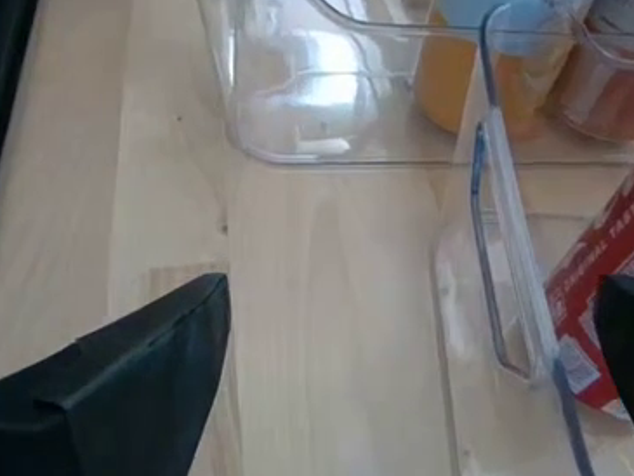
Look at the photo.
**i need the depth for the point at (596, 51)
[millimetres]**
222 millimetres

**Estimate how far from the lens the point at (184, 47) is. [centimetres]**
31.7 centimetres

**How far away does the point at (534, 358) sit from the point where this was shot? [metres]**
0.121 metres

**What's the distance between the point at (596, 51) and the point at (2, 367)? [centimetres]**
25.9 centimetres

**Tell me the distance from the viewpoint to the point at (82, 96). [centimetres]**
29.2 centimetres

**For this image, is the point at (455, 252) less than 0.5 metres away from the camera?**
yes

